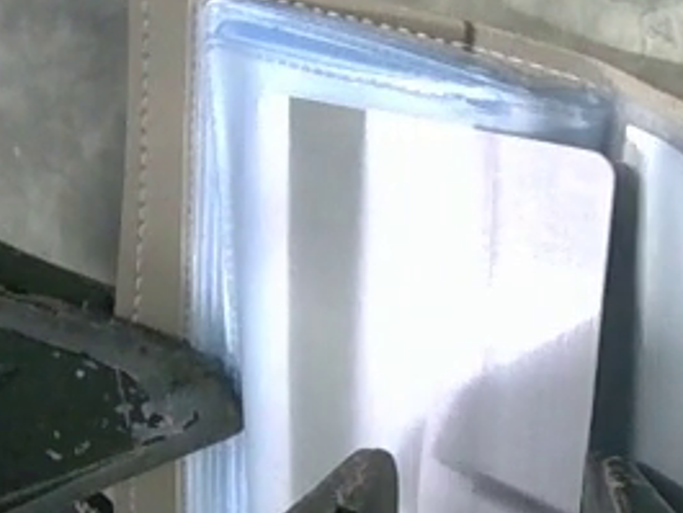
> In the actual world, the spot at pixel (259, 338) is how far from the pale blue-grey credit card at (452, 323) in inches? Format: JSON
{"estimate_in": 1.5}
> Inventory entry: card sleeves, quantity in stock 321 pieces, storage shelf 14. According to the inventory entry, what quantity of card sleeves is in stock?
The quantity in stock is 321 pieces.
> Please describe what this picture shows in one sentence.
A pale card with a grey stripe sits in a clear plastic sleeve of a beige stitched holder on a grey surface, with dark, worn gripper fingers nearby.
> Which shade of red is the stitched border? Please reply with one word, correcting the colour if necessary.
Beige
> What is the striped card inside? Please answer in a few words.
A clear plastic sleeve
